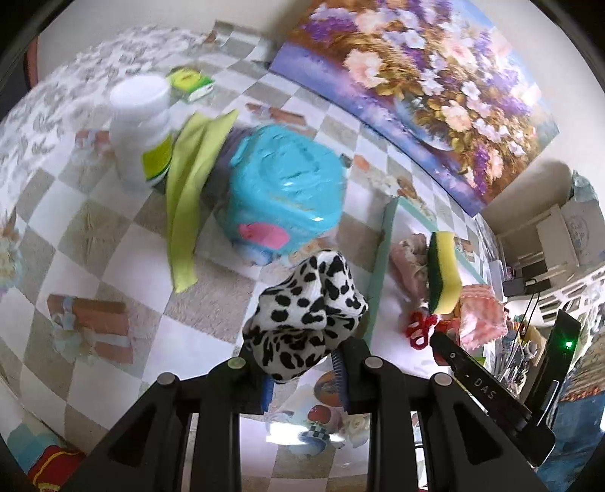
Question: Which is closer to where the photo was taken from, the lime cloth at pixel x=188, y=181 or the black-and-white spotted fabric scrunchie at pixel x=306, y=310? Return JSON.
Answer: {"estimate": "black-and-white spotted fabric scrunchie"}

Question: Need to know the nearer one: the point at x=216, y=318 or the turquoise plastic toy at pixel x=284, y=189. Return JSON.
Answer: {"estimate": "turquoise plastic toy at pixel x=284, y=189"}

Question: camera distance: the white bottle at pixel x=139, y=128 less than the point at x=473, y=264? Return JSON.
Answer: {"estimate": true}

Question: What's the distance between the point at x=259, y=150 and the black-and-white spotted fabric scrunchie at pixel x=306, y=310? Measure in inches. Return JSON.
Answer: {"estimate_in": 4.6}

Question: Report the depth value at the point at x=293, y=288. Measure in inches. Return JSON.
Answer: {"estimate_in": 3.2}

Question: Find the distance between the white bottle at pixel x=139, y=128 and the turquoise plastic toy at pixel x=284, y=189. Measure in inches. Return JSON.
Answer: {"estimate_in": 4.7}

Question: Next, the distance between the lime cloth at pixel x=188, y=181 and the point at x=279, y=333. Measure in inches. Return JSON.
Answer: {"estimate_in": 5.8}

Question: Please give distance of the point at x=198, y=116 from the point at x=293, y=288. Measure in inches. Return JSON.
Answer: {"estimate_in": 9.4}

